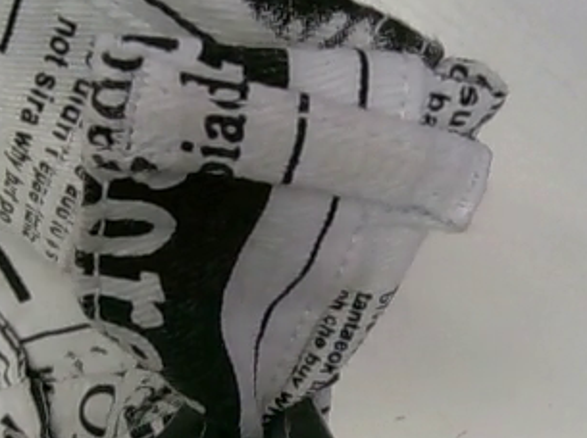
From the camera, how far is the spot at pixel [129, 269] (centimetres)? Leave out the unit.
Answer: 10.7
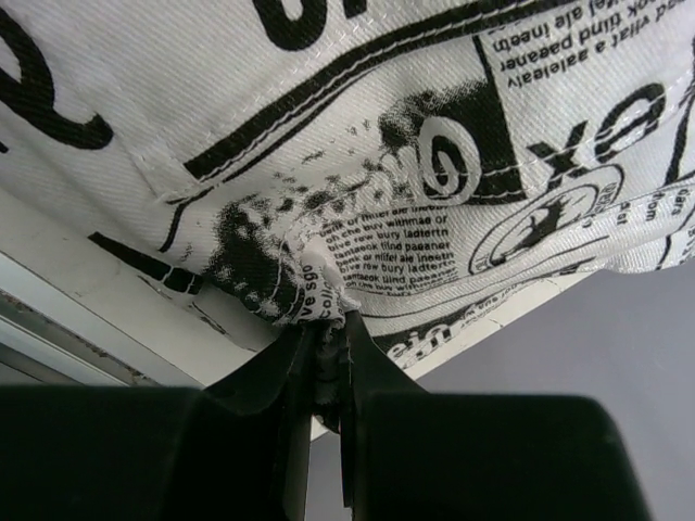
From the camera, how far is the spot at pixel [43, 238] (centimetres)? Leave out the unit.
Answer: 11.0
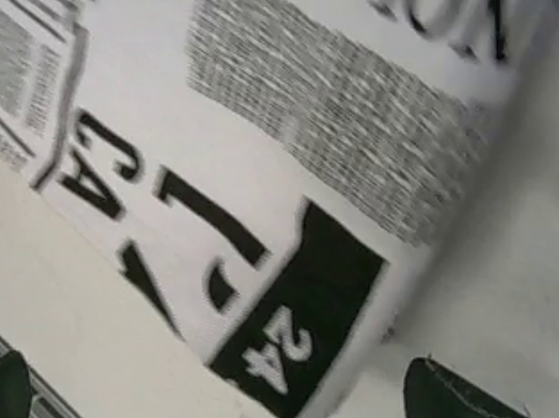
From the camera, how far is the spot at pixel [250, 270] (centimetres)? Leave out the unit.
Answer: 20.6
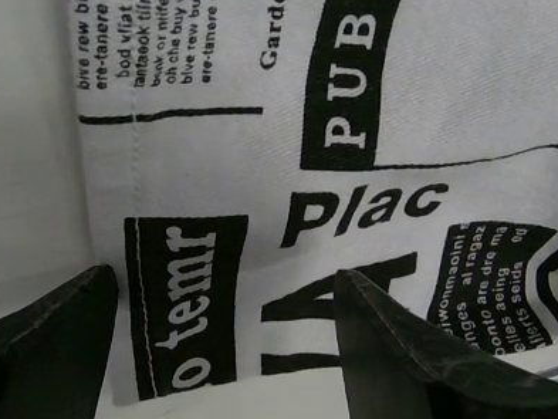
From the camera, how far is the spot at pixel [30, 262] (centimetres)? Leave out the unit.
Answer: 14.0
